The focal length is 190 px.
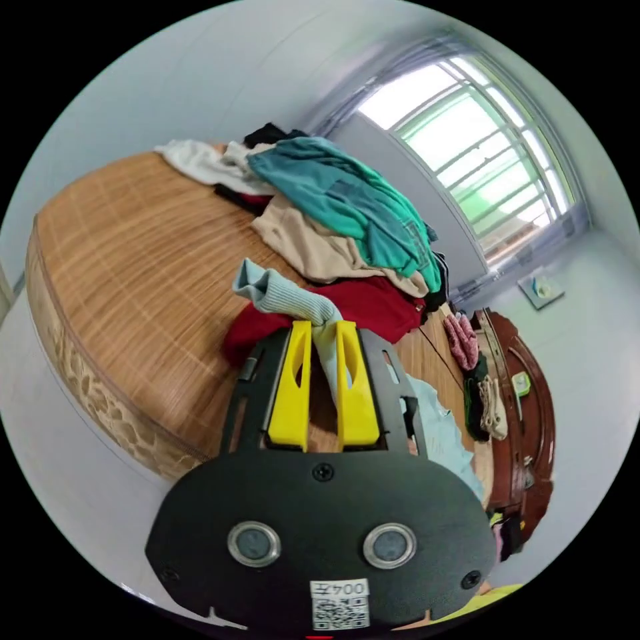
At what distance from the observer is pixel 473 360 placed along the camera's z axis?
4.020 ft

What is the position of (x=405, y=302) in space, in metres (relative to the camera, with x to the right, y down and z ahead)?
(0.350, -0.099, 0.744)

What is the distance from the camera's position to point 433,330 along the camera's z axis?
1151mm

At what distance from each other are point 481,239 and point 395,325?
2.768 metres

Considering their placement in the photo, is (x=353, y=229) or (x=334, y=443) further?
(x=353, y=229)

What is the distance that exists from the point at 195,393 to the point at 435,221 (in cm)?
287.0

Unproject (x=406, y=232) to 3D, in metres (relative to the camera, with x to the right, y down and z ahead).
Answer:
(0.317, -0.350, 0.614)

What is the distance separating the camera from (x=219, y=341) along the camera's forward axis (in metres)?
0.332

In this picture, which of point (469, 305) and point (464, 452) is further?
point (469, 305)

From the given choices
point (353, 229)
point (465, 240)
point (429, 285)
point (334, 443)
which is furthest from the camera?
point (465, 240)

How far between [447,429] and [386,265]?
0.868 meters

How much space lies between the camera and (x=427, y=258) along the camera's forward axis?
2.224 feet

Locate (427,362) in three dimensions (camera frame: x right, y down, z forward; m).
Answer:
(0.561, 0.192, 0.897)

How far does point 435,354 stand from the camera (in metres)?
1.014

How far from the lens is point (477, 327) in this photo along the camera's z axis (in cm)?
195.9

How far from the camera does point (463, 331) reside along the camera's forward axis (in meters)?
1.277

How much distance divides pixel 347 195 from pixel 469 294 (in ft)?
9.410

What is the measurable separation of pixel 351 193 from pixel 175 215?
584 mm

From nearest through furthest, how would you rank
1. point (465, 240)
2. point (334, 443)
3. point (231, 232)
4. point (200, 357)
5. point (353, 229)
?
point (200, 357) < point (334, 443) < point (231, 232) < point (353, 229) < point (465, 240)

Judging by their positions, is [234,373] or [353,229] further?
[353,229]

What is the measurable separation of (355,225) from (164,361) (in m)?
0.627

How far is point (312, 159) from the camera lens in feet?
1.910

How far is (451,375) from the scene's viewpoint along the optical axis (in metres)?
1.087
